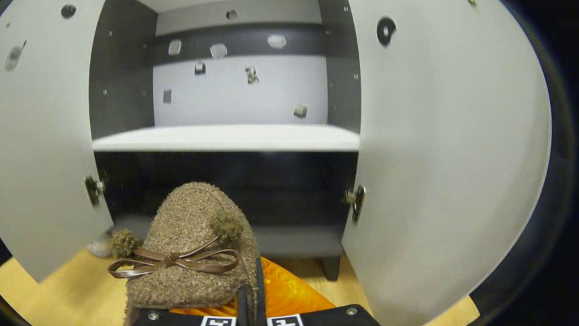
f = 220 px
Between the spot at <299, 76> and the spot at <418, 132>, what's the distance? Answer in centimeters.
43.7
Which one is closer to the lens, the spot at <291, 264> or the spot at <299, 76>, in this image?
spot at <291, 264>
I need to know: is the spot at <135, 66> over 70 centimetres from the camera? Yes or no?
no
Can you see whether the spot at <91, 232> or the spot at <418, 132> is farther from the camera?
spot at <91, 232>
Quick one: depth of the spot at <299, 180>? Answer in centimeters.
58.7
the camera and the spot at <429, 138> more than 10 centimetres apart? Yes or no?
yes
